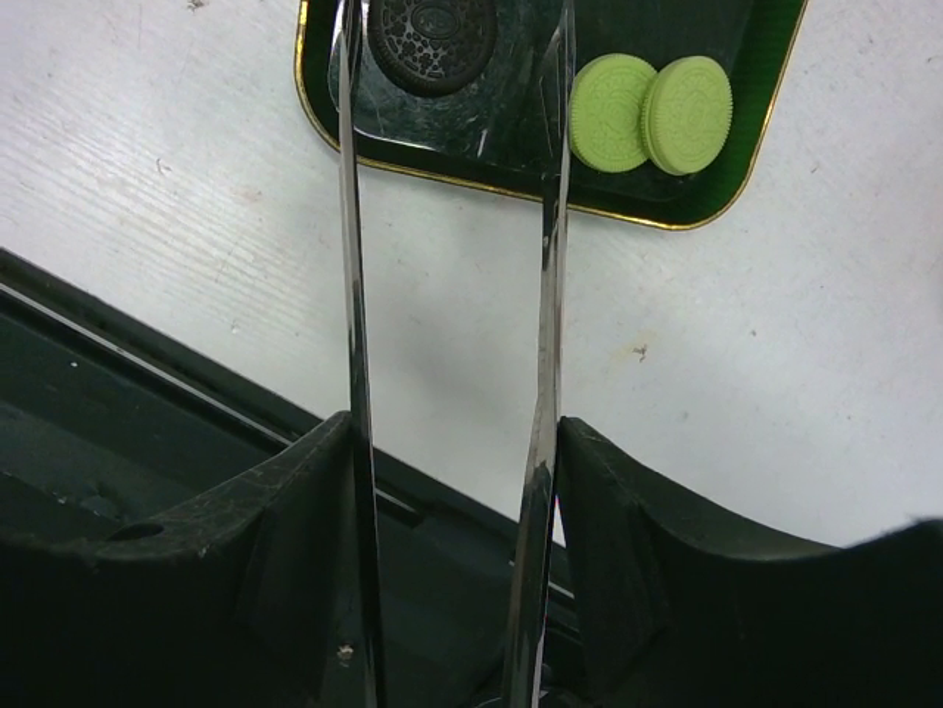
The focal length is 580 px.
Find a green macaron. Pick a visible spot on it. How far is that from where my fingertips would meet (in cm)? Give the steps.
Where the fingertips would meet: pixel (457, 425), depth ≈ 14.9 cm
Green macaron: pixel (610, 87), depth ≈ 22.6 cm
Ahead = object depth - fingertip depth = 22.6 - 14.9 = 7.7 cm
Right of the fingertips ≈ 5.9 cm
Down from the fingertips ≈ -12.2 cm
Straight-line distance = sqrt(ahead^2 + right^2 + down^2) = sqrt(7.7^2 + 5.9^2 + (-12.2)^2) = 15.6 cm
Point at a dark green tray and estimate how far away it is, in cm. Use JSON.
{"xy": [414, 136], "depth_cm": 22.6}
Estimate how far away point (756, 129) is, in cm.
23.3
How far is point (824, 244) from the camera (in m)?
0.280
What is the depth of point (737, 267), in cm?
27.5
